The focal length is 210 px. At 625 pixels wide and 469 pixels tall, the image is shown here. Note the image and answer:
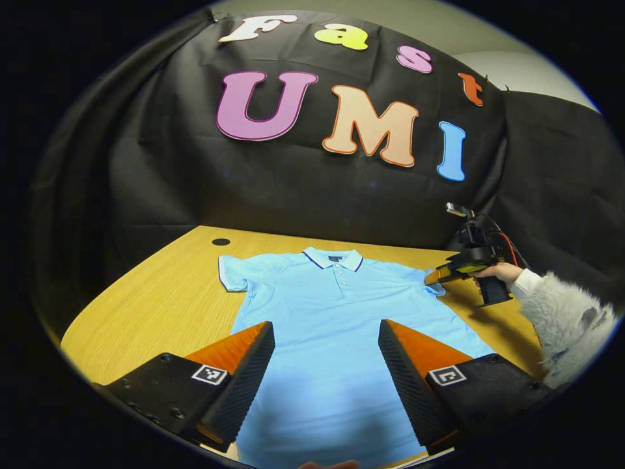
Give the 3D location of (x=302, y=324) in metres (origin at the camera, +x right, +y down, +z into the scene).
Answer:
(-0.016, 0.139, 0.259)

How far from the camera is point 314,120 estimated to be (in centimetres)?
54.7

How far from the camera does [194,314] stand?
0.238m

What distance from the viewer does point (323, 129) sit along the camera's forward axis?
1.834ft

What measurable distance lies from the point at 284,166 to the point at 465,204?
71.3 centimetres

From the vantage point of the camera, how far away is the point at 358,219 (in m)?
0.668

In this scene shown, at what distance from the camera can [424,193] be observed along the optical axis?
0.650 m

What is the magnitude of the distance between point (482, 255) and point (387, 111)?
0.576m

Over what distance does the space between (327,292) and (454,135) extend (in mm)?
779

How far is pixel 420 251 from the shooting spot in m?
0.678

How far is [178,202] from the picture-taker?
0.576m

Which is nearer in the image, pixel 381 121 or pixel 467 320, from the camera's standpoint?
pixel 467 320

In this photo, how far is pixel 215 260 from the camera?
1.390ft

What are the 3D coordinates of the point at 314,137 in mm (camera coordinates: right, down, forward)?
(1, -332, 568)

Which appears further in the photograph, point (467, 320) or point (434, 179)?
point (434, 179)

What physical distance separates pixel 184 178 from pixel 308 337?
630mm

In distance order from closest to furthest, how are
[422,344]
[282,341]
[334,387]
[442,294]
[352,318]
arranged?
[422,344]
[334,387]
[282,341]
[352,318]
[442,294]
